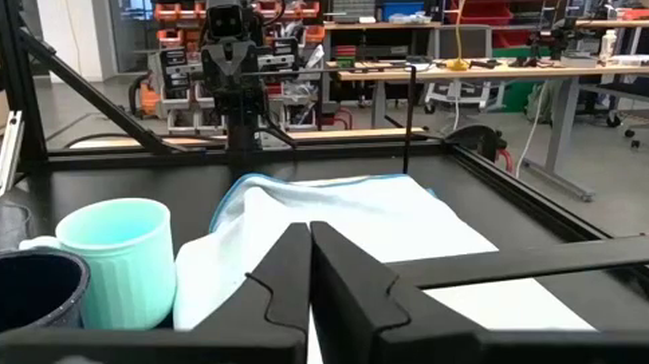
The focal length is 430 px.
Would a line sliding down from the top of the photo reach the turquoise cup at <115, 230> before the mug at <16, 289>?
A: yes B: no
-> A
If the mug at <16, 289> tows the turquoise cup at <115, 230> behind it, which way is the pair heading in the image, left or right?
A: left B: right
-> A
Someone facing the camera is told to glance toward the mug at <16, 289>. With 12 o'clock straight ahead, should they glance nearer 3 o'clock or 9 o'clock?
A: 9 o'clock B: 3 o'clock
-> B
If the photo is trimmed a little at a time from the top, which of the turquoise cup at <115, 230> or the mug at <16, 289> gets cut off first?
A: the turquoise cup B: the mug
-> A
